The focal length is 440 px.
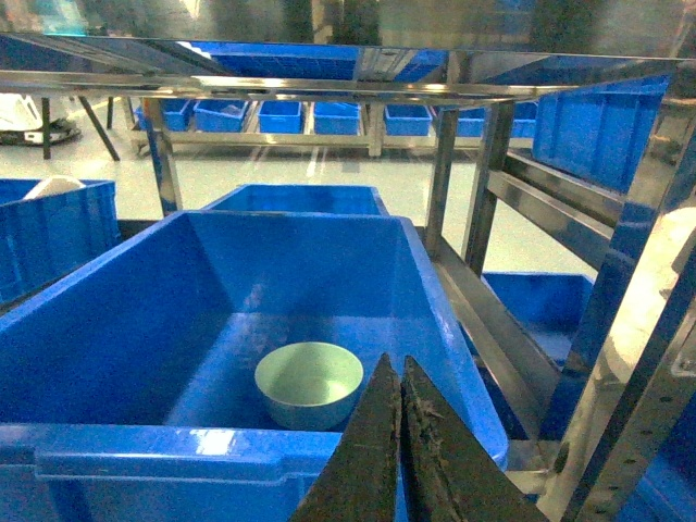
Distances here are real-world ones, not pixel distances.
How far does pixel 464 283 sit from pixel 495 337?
0.20 m

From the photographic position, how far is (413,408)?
8.0cm

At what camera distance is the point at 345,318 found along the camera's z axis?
28.24 inches

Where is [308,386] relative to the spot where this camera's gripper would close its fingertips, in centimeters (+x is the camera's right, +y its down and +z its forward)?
(-6.9, 12.3, 43.8)

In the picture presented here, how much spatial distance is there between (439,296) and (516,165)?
67.8cm

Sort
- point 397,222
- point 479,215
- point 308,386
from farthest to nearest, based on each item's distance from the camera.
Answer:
1. point 479,215
2. point 397,222
3. point 308,386

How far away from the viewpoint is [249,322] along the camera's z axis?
697 mm

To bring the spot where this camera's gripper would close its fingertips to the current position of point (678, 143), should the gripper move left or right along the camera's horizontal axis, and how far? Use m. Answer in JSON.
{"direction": "right", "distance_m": 0.208}

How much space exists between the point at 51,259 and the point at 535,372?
0.91 meters

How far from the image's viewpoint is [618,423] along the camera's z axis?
46.8 cm

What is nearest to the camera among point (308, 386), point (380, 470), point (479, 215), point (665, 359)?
point (380, 470)

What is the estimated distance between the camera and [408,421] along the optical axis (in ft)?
0.27

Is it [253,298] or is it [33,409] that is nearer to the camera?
[33,409]

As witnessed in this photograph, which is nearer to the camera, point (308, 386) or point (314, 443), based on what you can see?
point (314, 443)

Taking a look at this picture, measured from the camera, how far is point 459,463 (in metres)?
0.07

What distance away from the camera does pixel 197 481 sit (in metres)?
0.22

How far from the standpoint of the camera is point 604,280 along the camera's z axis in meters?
0.37

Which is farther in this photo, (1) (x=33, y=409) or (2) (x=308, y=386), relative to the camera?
(2) (x=308, y=386)

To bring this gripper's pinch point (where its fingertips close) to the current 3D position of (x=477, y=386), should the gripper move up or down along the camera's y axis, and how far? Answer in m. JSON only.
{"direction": "down", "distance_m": 0.053}

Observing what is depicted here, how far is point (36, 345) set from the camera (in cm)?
35.3

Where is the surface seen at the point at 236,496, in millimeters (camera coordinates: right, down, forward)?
(-65, 124, 236)

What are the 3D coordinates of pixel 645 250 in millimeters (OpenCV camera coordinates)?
(216, -14, 325)

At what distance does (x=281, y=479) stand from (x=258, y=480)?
1.1cm

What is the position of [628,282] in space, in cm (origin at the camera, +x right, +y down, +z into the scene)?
(21.2, 1.0, 33.9)

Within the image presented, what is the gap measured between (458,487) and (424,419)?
0.58 inches

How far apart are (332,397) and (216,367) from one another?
16.8 centimetres

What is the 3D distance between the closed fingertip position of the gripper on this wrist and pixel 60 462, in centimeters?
20.7
